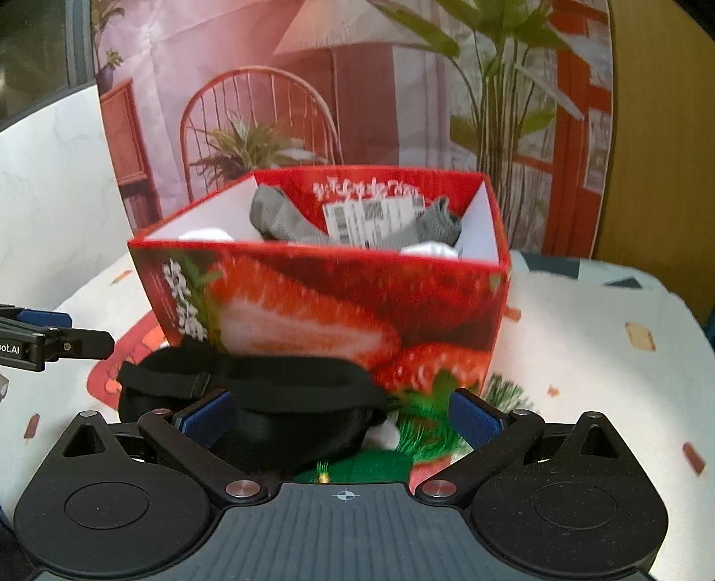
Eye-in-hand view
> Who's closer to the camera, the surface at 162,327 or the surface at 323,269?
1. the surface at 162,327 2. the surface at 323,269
2
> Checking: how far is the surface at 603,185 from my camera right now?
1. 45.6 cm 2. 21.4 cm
1
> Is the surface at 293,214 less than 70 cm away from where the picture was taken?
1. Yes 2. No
1
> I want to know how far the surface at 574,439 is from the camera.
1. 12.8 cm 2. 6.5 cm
2
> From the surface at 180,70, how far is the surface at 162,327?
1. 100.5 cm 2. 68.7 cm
2
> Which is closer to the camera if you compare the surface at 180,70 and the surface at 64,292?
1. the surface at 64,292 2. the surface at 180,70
2
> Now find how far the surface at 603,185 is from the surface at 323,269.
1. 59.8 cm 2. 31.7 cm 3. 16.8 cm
1
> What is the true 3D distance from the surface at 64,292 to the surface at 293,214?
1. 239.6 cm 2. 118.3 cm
2
